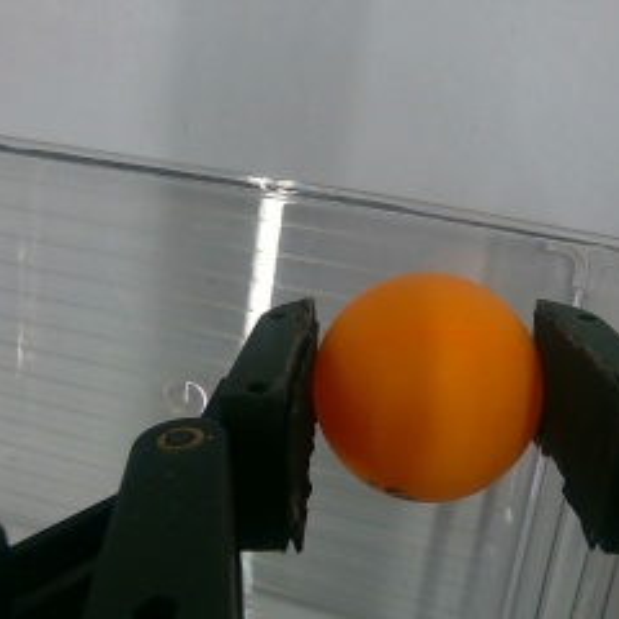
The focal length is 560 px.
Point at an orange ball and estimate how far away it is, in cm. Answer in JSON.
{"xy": [426, 380], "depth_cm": 7.7}
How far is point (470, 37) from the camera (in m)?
0.17
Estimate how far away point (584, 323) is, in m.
0.09
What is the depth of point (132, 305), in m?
0.21
